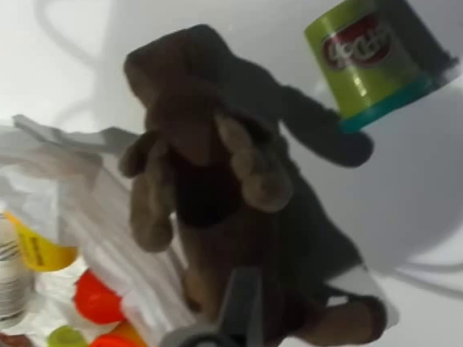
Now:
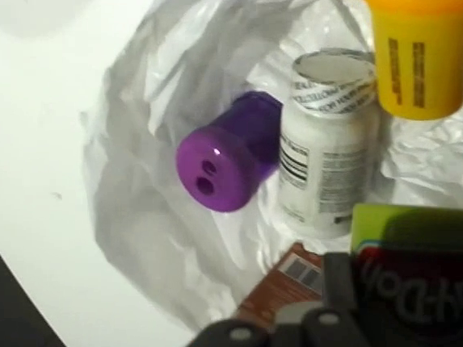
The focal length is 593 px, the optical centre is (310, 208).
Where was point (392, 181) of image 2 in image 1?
[42, 295]
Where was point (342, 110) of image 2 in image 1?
out of view
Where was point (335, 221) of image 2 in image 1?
[0, 320]
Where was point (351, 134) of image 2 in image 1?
[7, 272]
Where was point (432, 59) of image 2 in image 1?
[43, 245]
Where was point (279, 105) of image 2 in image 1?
out of view
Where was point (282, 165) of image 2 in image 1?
out of view
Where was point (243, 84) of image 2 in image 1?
out of view
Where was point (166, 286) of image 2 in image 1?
out of view
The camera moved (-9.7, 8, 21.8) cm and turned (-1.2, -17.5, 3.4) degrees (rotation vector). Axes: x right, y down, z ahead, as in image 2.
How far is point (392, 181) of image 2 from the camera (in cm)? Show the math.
Same point in image 1: (42, 295)
Lens distortion: small
Corrected for the turn = (42, 295) rotated by (1.2, 17.5, -3.4) degrees = (244, 285)
Disparity in x = 244 − 392 = -148 px
Pixels from centre = 244 − 310 = -66 px
Depth = (focal length × move right − pixels from centre × move ahead) / disparity = (593 × (-9.7) − (-66) × 21.8) / (-148) = (-5752.1 − (-1438.8)) / (-148) = -4313.3 / (-148) = 29.1 cm
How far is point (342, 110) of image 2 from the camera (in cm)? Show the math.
Same point in image 1: out of view, so can't triangulate
Depth ≈ 25.9 cm
